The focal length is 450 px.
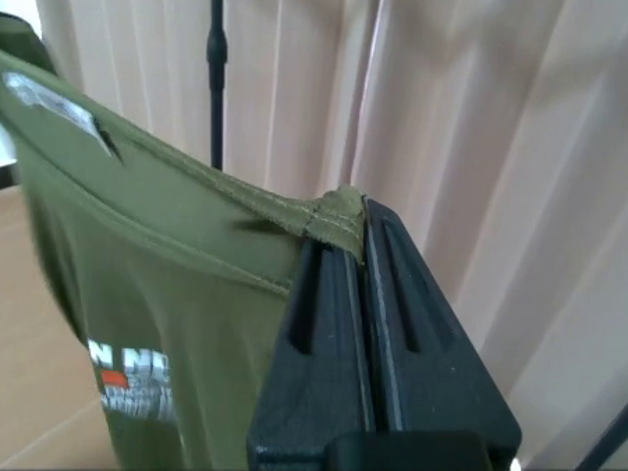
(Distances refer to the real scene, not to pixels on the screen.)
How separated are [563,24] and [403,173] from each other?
0.356 m

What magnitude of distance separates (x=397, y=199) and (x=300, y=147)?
234 mm

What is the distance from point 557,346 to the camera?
87.3 centimetres

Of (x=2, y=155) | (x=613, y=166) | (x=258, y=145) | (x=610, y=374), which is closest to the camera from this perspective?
(x=613, y=166)

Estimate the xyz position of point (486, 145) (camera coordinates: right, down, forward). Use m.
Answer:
(0.289, -0.150, 0.754)

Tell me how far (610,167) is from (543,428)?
626 millimetres

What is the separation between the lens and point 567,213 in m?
0.735

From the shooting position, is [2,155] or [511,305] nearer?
[511,305]

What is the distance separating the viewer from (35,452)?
92.9 cm

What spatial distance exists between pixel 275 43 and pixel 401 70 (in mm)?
274

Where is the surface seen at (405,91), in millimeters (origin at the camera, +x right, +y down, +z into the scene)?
(161, -250, 787)

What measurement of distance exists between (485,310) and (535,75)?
471mm

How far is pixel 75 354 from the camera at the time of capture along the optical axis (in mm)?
1127

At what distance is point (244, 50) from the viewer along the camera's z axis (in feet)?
3.075

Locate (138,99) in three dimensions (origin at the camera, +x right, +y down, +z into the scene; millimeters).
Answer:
(-463, -359, 1203)

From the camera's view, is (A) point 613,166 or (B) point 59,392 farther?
(B) point 59,392

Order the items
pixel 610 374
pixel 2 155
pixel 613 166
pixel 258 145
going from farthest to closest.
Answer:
pixel 2 155 → pixel 258 145 → pixel 610 374 → pixel 613 166

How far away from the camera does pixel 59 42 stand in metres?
1.267

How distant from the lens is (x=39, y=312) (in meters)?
1.195

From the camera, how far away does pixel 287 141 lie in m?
0.982

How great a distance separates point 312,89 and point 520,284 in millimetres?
544

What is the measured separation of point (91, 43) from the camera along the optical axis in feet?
3.874
